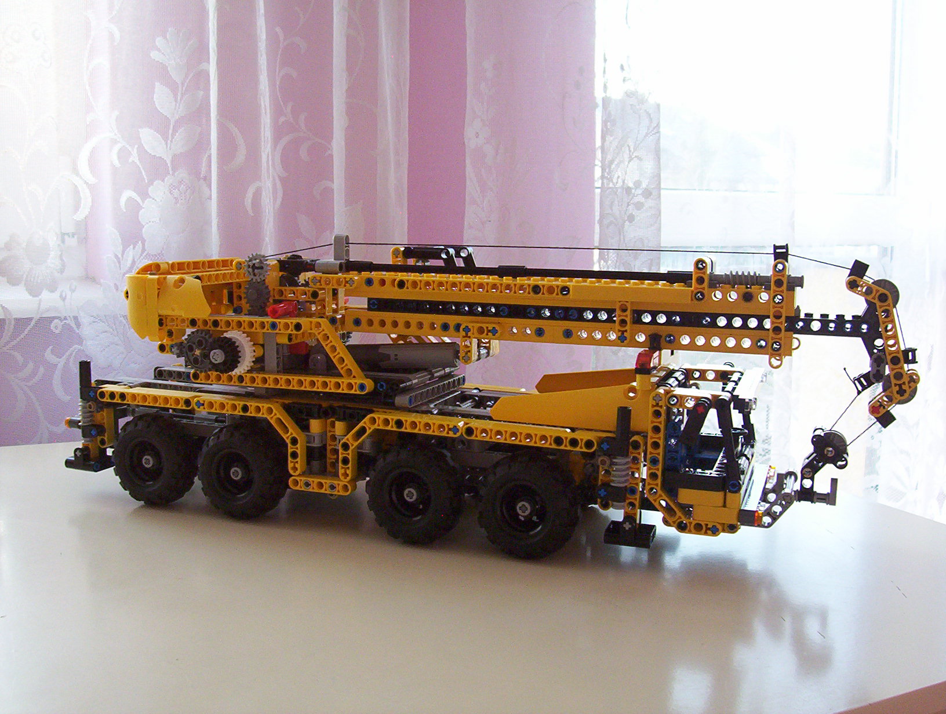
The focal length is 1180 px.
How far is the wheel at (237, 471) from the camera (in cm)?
68.2
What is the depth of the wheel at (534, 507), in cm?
61.6
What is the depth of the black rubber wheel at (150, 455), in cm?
70.6
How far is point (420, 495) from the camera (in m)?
0.627
